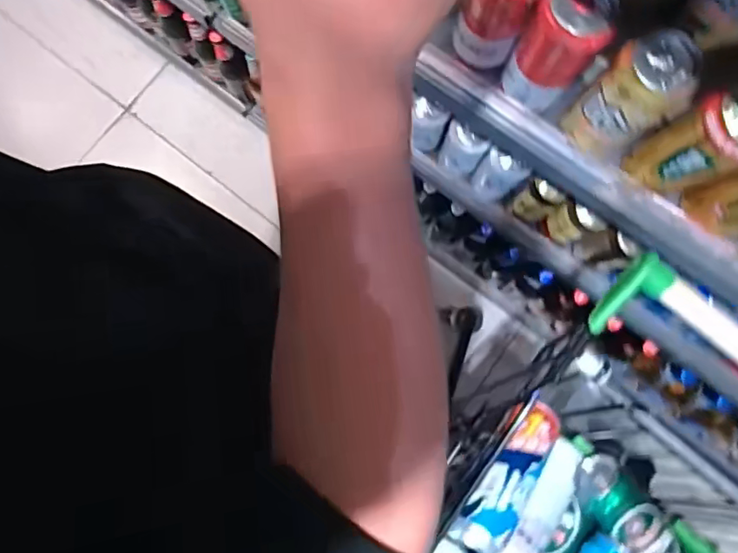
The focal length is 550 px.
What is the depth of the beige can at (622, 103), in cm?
49.4
